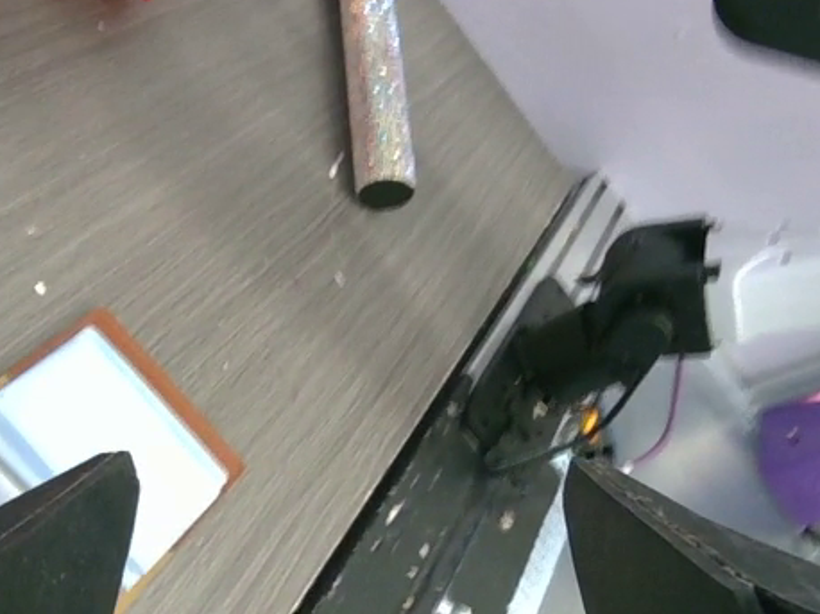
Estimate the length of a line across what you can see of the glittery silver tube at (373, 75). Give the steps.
Actual size ≈ 3.9 cm
Endpoints: (346, 78), (403, 72)
Apparent size = √((403 − 346)² + (78 − 72)²) = 57 px
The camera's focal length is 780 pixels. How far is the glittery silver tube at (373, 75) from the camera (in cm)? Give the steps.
Distance from the camera = focal length × actual size ÷ apparent size = 780 × 3.9 ÷ 57 = 53.4 cm
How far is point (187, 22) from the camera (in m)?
0.470
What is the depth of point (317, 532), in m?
0.398
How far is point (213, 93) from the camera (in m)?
0.462
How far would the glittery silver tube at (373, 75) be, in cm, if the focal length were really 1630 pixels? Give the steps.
Distance from the camera = focal length × actual size ÷ apparent size = 1630 × 3.9 ÷ 57 = 111.5 cm
